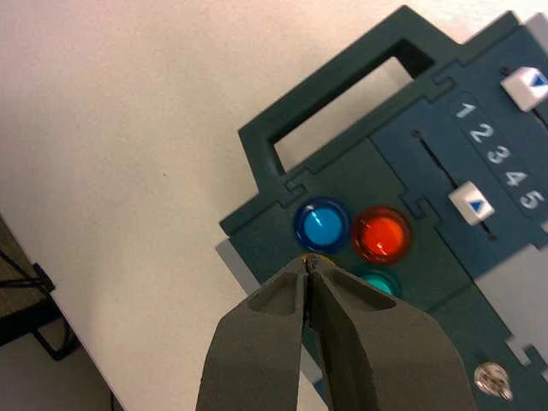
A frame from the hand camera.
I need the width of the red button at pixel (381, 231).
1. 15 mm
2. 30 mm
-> 2.
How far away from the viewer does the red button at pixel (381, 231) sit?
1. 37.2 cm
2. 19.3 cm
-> 2.
